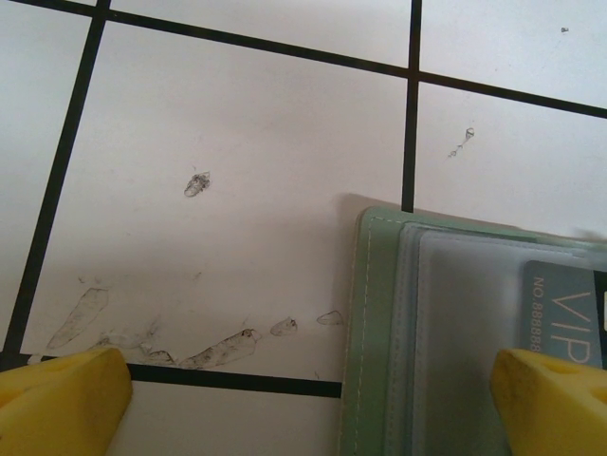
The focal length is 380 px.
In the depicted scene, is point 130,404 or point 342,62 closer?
point 130,404

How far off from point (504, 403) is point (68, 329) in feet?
0.36

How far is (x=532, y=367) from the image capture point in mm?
78

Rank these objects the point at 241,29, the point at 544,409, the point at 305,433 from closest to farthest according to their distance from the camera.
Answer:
the point at 544,409 → the point at 305,433 → the point at 241,29

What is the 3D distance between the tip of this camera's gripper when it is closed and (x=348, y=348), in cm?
1.3

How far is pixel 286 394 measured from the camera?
99 mm

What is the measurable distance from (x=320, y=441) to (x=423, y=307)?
0.04 meters

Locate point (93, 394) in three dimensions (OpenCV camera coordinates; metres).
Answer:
(-0.046, 0.036, 0.082)

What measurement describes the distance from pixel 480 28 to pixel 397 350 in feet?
0.38

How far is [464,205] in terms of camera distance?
0.385ft

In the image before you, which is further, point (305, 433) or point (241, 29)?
point (241, 29)

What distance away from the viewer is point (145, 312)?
0.319 ft

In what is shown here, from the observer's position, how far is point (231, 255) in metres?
0.10

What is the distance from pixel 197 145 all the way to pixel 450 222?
0.08 meters

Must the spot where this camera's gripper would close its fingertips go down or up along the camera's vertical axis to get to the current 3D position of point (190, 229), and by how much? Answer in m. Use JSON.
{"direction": "up", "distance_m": 0.034}

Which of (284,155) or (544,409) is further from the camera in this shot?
(284,155)

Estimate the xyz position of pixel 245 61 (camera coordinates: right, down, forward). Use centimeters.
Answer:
(-1.8, -5.2, 11.6)

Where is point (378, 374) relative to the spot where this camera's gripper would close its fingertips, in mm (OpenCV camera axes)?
(19, 3, 4)

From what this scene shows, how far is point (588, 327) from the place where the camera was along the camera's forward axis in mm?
104

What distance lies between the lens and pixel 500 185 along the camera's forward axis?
0.12 m

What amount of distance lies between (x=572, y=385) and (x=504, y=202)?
2.51 inches

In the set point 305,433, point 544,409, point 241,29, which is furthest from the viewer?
point 241,29

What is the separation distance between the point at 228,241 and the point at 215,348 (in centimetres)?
2.8

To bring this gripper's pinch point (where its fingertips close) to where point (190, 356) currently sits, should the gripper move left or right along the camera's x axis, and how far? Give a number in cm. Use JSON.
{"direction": "left", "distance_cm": 3.0}

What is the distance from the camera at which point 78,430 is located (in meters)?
0.08

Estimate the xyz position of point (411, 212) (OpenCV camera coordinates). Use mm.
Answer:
(33, -5, 114)

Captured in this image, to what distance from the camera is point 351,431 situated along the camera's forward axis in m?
0.10
